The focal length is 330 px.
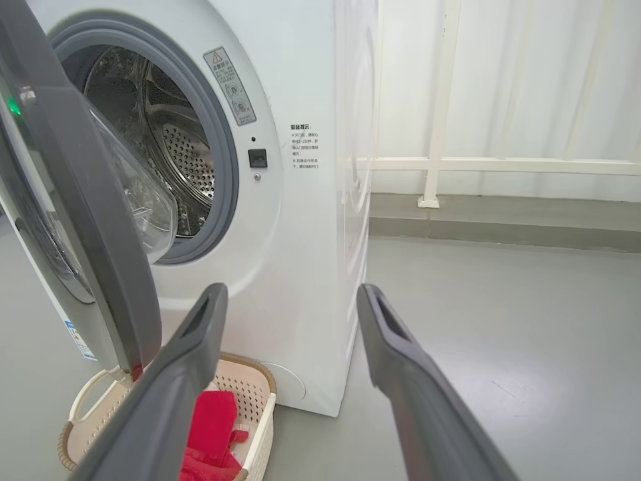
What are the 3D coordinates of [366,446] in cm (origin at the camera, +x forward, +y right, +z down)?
(53.8, 7.4, 33.3)

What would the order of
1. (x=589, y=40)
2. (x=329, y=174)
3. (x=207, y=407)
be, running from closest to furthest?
(x=329, y=174) < (x=207, y=407) < (x=589, y=40)

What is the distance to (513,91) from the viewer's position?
3.398ft

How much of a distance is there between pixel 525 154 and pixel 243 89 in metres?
1.087

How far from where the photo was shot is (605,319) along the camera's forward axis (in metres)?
0.818

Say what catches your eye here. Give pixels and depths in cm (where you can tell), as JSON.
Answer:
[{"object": "white railing", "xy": [523, 163], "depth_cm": 109.7}, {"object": "basket", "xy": [254, 377], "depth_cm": 50.5}, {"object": "door", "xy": [81, 200]}]

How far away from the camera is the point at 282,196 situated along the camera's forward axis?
1.247 feet

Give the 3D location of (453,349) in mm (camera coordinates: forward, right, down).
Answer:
(741, 282, 233)

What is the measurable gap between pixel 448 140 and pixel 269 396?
101.5cm

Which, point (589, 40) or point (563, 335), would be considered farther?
point (589, 40)

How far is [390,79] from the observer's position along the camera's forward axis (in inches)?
42.14

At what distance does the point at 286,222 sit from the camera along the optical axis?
1.287ft

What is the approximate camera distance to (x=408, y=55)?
103.0 cm

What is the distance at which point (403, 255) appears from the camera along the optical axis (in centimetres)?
109.9

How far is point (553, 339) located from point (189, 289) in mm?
771

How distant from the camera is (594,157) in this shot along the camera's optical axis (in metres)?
1.097

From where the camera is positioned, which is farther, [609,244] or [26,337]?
[609,244]

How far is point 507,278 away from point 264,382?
79.1 cm
